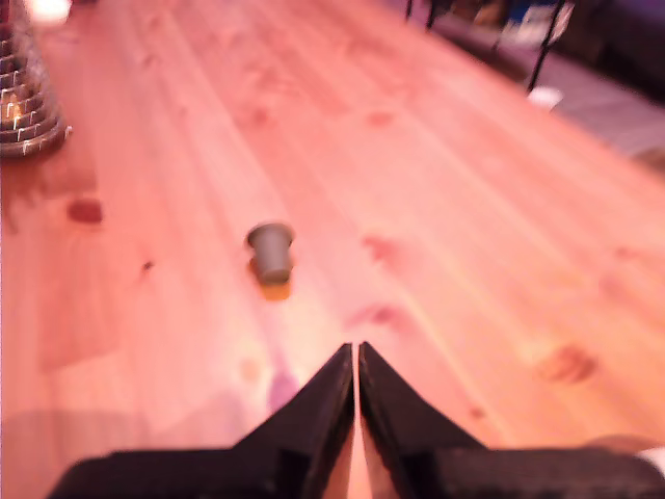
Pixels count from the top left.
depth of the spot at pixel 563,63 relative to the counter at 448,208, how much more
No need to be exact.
Just about 83 inches.
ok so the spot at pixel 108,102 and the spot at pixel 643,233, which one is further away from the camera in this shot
The spot at pixel 108,102 is farther.
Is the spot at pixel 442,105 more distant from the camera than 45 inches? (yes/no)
no
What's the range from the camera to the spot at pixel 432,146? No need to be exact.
Its depth is about 20 inches.
